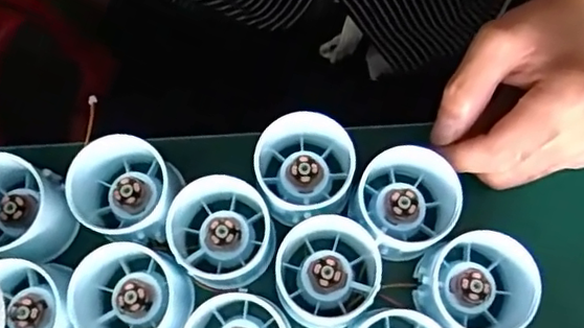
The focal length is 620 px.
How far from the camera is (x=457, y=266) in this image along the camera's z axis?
0.334 meters

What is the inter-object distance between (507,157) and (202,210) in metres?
0.168

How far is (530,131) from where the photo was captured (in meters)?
0.302

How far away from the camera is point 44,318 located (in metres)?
0.325

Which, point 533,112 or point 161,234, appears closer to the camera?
point 533,112

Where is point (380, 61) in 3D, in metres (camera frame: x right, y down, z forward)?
(0.082, -0.096, 0.579)

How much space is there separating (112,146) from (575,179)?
0.911ft

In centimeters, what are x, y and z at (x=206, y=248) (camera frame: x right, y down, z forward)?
(-4.6, 4.6, 33.7)

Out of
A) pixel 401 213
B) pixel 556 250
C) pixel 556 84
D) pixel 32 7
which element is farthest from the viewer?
pixel 32 7

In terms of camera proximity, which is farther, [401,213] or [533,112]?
[401,213]

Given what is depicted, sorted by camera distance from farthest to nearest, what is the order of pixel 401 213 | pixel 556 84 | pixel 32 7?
pixel 32 7
pixel 401 213
pixel 556 84

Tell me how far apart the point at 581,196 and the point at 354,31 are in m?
0.250

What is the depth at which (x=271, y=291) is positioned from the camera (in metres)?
0.344

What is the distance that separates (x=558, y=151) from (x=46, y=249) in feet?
0.916

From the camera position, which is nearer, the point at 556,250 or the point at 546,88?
the point at 546,88

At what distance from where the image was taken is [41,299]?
1.082 feet

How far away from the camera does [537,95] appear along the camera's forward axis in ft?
0.994

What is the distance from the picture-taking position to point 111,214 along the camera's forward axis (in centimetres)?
35.9

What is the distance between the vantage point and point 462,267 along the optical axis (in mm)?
333

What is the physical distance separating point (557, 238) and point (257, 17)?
31.1 cm

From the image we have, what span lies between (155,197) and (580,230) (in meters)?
0.252

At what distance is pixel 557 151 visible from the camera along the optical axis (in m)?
0.312

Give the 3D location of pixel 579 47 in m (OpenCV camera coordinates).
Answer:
(0.142, -0.058, 0.308)
